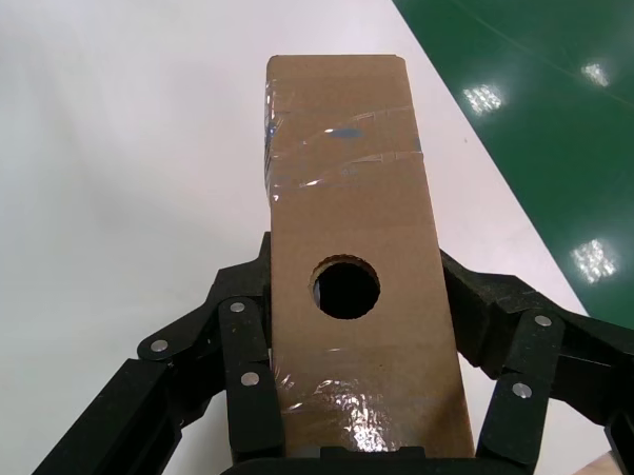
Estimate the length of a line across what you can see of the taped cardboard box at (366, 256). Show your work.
Physical span ~ 4.8 cm
Edge pixels: (271, 274), (437, 244)
Apparent span = sqrt((437 - 271)**2 + (274 - 244)**2) = 169 px
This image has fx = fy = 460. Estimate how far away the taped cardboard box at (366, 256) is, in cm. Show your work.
Distance = focal length * physical span / apparent span = 460 * 4.8 / 169 = 13.1 cm
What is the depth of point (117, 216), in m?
0.334
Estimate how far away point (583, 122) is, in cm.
43.4
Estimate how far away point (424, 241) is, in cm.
13.1
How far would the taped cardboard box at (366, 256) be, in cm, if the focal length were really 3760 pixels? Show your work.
Distance = focal length * physical span / apparent span = 3760 * 4.8 / 169 = 106.8 cm
